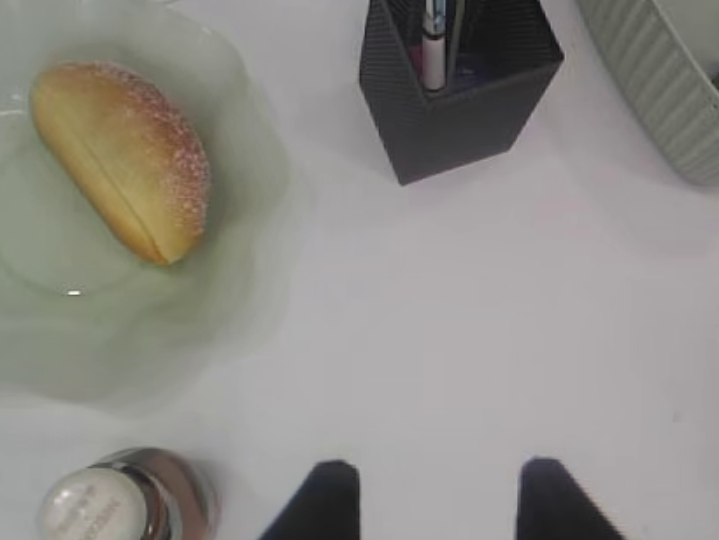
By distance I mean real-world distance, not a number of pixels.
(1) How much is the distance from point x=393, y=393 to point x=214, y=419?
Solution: 94mm
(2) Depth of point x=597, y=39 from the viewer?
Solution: 515mm
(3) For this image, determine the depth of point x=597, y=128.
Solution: 513mm
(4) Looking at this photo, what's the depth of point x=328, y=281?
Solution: 476mm
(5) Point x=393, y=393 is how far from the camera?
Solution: 462mm
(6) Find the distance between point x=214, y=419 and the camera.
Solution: 452mm
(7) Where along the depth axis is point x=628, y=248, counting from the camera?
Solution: 493mm
